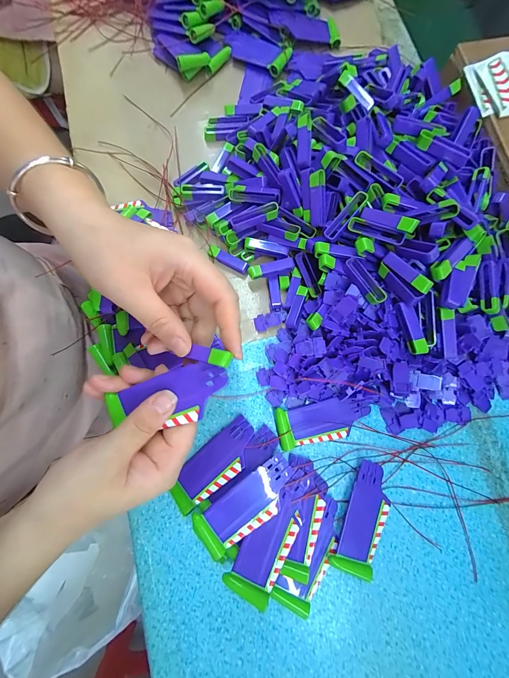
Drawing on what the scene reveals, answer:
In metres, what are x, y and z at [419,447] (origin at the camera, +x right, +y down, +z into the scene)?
(0.153, 0.101, 0.261)

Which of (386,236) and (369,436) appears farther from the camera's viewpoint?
(369,436)

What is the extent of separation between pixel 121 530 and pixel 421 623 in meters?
0.62

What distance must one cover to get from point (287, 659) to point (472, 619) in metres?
0.16

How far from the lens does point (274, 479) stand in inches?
9.43

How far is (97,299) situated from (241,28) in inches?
14.84

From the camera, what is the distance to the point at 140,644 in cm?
76.9

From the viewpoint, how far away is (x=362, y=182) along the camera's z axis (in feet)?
0.83

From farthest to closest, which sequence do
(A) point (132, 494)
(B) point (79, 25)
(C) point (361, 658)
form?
1. (B) point (79, 25)
2. (C) point (361, 658)
3. (A) point (132, 494)

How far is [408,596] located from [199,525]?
0.19 m

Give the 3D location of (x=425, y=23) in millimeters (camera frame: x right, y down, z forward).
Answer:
(258, -477, 425)

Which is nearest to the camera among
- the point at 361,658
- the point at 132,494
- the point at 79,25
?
the point at 132,494

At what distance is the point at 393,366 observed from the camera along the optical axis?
10.02 inches

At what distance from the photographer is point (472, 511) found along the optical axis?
0.829 ft

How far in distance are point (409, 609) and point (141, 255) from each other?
34.9cm

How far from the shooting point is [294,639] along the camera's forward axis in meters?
0.23

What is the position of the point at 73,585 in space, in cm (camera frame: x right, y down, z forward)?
(-36.0, 49.0, 55.9)

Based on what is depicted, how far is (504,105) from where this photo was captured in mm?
263

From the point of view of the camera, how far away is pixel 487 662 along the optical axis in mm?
230

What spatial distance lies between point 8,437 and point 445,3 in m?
0.77

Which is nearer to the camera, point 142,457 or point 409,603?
point 142,457

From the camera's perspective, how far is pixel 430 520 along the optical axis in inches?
9.89

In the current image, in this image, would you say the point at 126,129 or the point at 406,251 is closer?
the point at 406,251
